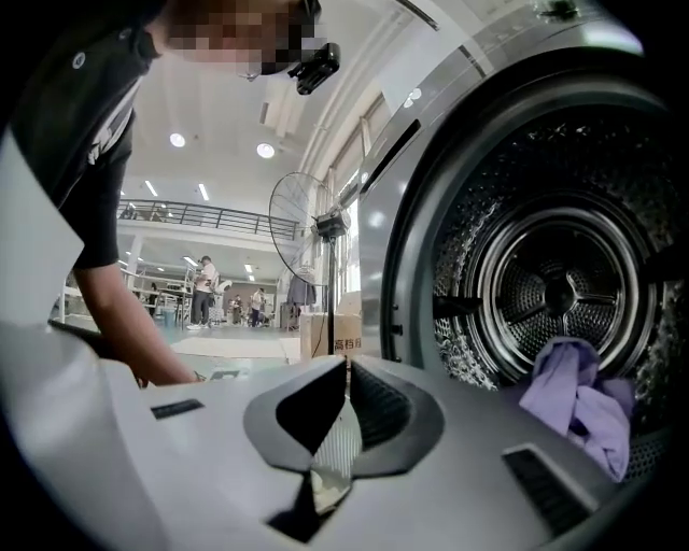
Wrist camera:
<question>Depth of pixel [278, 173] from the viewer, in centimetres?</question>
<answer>406.8</answer>
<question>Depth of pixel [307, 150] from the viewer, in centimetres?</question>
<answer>357.2</answer>
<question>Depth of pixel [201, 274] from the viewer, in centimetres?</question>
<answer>266.3</answer>
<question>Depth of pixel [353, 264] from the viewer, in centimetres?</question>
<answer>244.3</answer>
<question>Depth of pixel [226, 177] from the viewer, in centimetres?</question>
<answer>359.8</answer>
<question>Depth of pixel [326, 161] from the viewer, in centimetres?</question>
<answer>374.1</answer>
